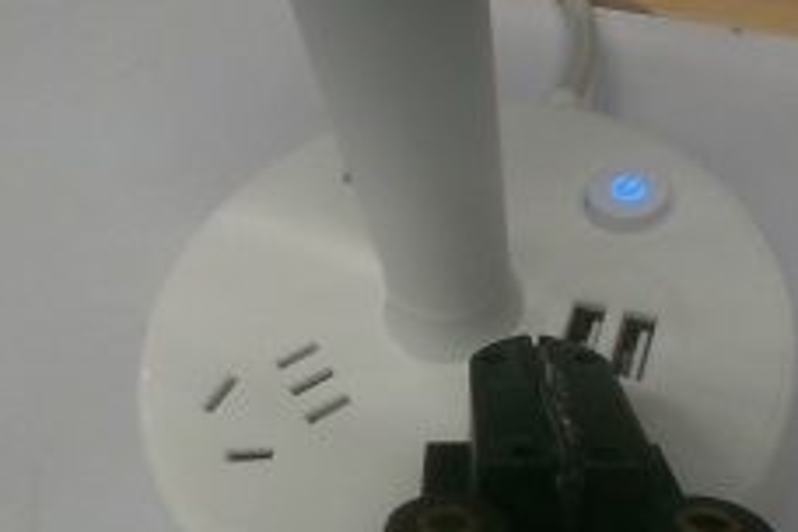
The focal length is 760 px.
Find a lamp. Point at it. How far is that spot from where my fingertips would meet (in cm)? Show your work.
Where the fingertips would meet: at (517, 407), depth ≈ 11.2 cm
Lamp: at (470, 295), depth ≈ 11.5 cm
Ahead = object depth - fingertip depth = 11.5 - 11.2 = 0.3 cm
Right of the fingertips ≈ -0.7 cm
Down from the fingertips ≈ -1.7 cm
Total distance = √(ahead² + right² + down²) = √(0.3² + (-0.7)² + (-1.7)²) = 1.9 cm
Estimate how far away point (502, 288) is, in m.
0.120
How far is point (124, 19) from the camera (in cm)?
25.3
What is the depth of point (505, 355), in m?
0.110
